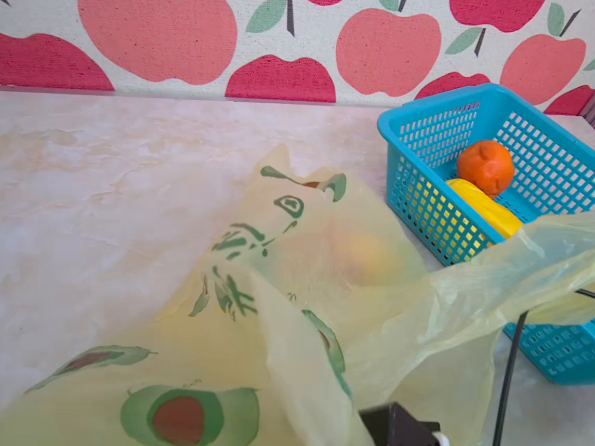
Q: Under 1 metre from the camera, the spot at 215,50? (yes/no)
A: yes
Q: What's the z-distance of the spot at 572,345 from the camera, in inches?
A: The depth is 10.4 inches.
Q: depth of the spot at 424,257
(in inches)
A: Estimated at 15.7 inches.
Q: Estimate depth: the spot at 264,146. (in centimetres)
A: Depth: 49.3 centimetres.
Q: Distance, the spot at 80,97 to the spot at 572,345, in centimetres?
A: Estimated: 61.9 centimetres.
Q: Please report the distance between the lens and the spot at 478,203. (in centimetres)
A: About 37.5 centimetres.
